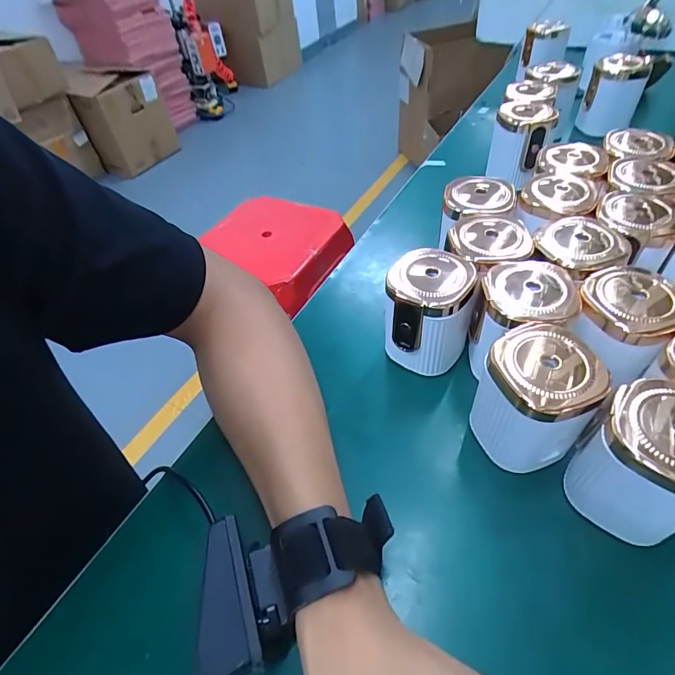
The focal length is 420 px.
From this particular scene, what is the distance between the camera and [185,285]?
271 millimetres

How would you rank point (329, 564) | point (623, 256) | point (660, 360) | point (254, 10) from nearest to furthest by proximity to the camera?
point (329, 564), point (660, 360), point (623, 256), point (254, 10)

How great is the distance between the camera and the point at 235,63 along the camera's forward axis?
2399 mm

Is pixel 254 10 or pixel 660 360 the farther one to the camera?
pixel 254 10

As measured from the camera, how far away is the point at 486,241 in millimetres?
301

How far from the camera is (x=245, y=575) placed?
0.663 feet

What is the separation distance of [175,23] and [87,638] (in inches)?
106.76

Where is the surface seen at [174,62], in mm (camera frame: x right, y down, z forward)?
(-849, -1437, 2206)

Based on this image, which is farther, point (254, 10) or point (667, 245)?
point (254, 10)

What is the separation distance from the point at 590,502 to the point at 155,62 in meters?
2.719

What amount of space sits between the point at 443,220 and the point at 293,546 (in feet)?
0.878

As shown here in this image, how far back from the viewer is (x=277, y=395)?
0.246 meters

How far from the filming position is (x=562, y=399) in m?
0.210

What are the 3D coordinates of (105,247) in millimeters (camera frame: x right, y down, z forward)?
(-129, -50, 235)

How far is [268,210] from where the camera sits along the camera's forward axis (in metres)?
1.030

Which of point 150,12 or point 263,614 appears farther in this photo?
point 150,12

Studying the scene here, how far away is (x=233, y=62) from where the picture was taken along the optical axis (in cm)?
241.4

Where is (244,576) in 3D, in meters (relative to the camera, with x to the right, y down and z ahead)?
(-0.045, 0.114, 0.202)

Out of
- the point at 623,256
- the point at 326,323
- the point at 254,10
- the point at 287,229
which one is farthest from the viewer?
the point at 254,10

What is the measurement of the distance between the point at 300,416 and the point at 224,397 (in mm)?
51

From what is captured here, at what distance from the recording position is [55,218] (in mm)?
212

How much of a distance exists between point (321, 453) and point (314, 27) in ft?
8.093

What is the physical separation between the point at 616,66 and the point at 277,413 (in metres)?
0.640
